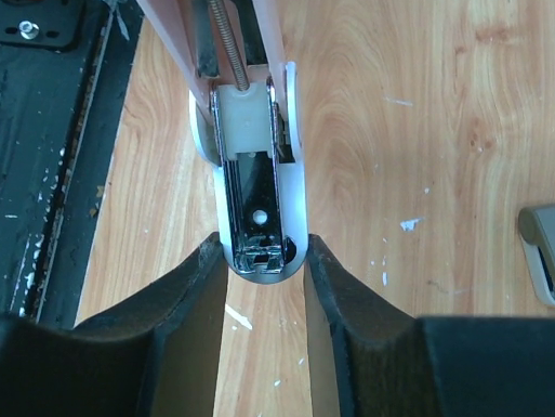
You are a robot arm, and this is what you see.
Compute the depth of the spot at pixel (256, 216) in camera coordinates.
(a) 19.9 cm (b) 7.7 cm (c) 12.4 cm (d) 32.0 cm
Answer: c
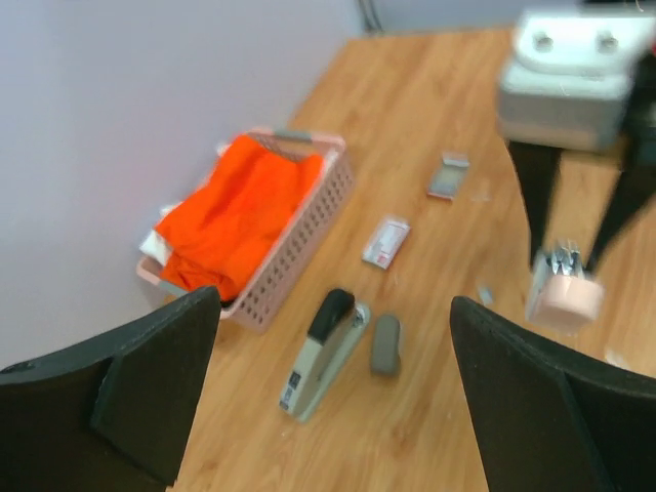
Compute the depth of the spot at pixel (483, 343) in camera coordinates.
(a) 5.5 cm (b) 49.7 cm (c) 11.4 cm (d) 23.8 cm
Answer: c
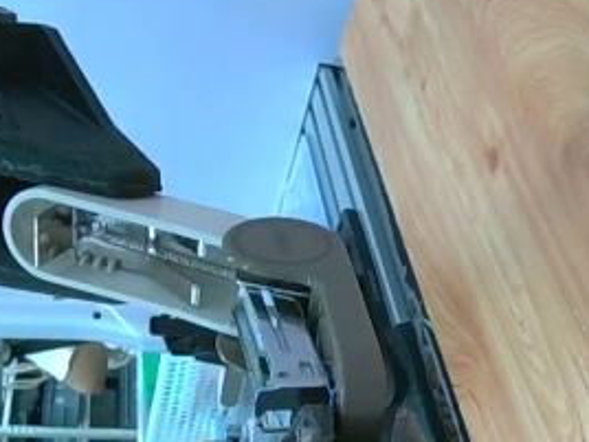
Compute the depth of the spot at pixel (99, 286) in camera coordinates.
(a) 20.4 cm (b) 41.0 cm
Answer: a
